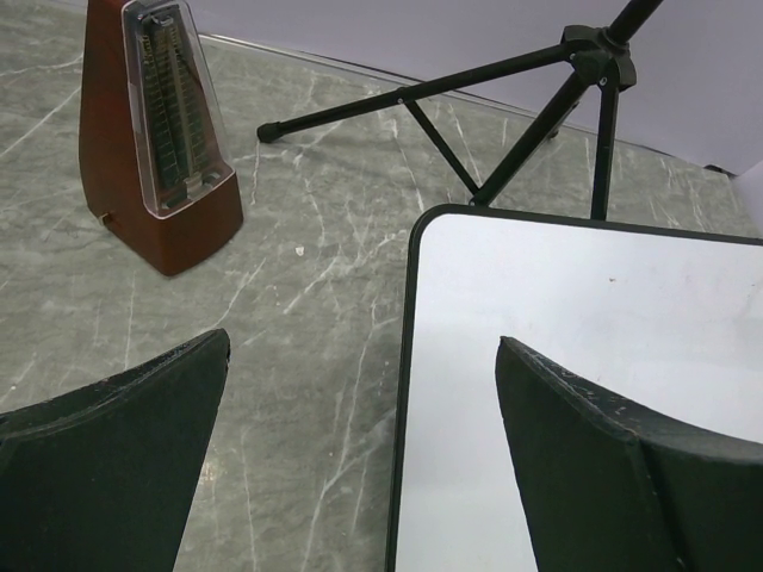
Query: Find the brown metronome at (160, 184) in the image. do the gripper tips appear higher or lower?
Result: The gripper tips are lower in the image.
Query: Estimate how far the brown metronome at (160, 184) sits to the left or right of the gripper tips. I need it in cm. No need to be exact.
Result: 15 centimetres left, roughly.
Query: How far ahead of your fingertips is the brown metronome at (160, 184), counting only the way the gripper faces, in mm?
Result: Estimated 183 millimetres.
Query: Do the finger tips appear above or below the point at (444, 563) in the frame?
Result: The finger tips appear above the point at (444, 563) in the frame.
